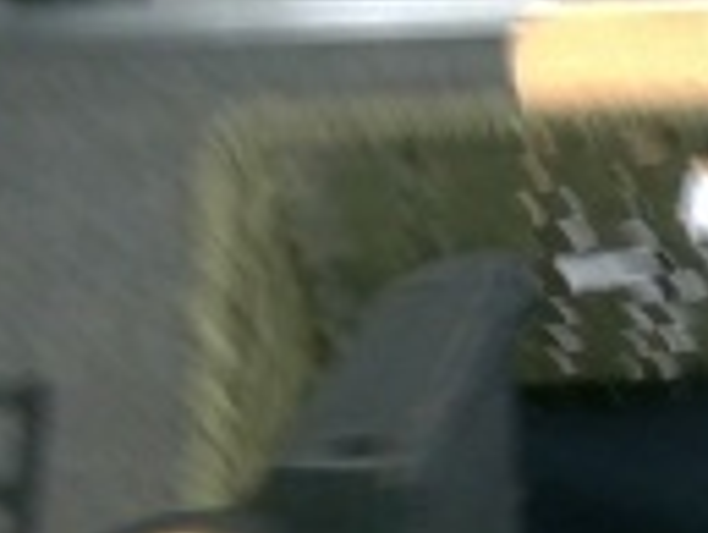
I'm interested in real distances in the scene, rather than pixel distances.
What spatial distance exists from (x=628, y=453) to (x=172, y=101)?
3.185 feet

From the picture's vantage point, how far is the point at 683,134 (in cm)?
22.4

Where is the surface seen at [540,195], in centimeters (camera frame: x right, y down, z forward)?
(3.7, -1.4, 23.8)

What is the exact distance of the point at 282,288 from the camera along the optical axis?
0.239 m

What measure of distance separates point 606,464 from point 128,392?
31.04 inches

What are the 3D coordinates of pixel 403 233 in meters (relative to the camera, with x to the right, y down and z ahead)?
(0.011, -0.007, 0.246)

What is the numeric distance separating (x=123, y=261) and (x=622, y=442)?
864mm

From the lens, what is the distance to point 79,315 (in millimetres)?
1089

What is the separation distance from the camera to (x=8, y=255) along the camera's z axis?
113.2 centimetres

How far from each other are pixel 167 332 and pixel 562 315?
2.699 feet

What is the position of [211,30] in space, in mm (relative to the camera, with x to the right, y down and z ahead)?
(-133, -235, 1258)

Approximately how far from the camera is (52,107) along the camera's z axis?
1.222 meters

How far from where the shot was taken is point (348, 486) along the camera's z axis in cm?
7.2

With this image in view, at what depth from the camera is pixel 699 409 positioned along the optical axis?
0.965 ft

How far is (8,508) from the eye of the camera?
99.9 centimetres

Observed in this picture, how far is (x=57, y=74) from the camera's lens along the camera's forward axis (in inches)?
48.98
